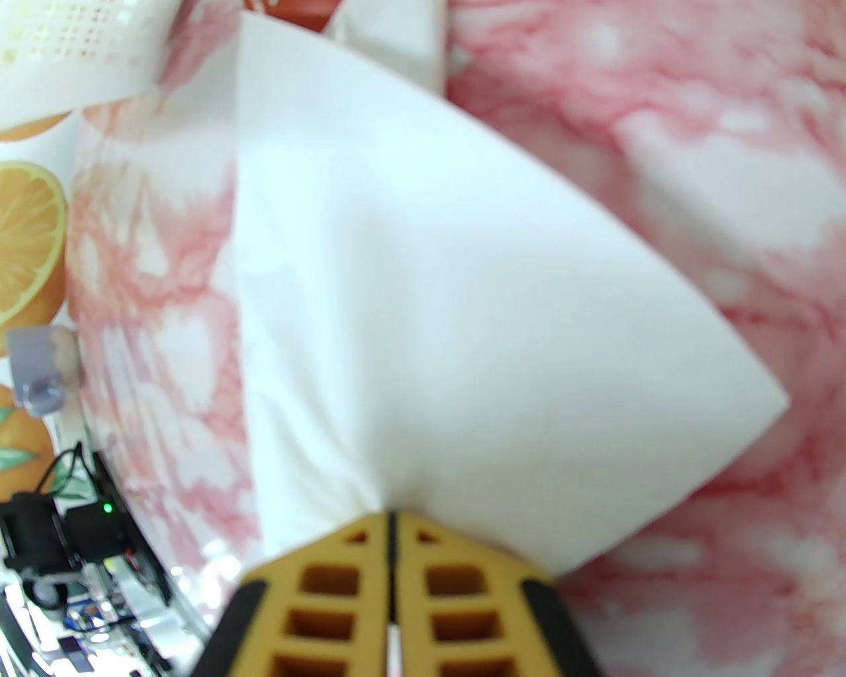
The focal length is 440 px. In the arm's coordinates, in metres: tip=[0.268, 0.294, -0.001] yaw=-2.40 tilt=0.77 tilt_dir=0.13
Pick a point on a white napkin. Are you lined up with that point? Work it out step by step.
White napkin: at (449, 297)
Spot straight below the gripper: (416, 532)
Gap right in the image ~ 0.015 m
Gap up in the image ~ 0.054 m
Image right, in the arm's axes = (cos(yaw), sin(yaw)) = (cos(-2.40), sin(-2.40)) = (-0.737, -0.675)
Image up, in the arm's axes = (-sin(yaw), cos(yaw)) = (0.675, -0.737)
Move = gap right * image right + gap up * image up = 0.015 * (-0.737, -0.675) + 0.054 * (0.675, -0.737) = (0.025, -0.050) m
New position = tip + move = (0.268, 0.294) + (0.025, -0.050) = (0.293, 0.244) m
Distance to move = sqrt(0.025**2 + (-0.050)**2) = 0.056 m
Lined up (within 0.02 m)? 0.056 >= 0.02, so no
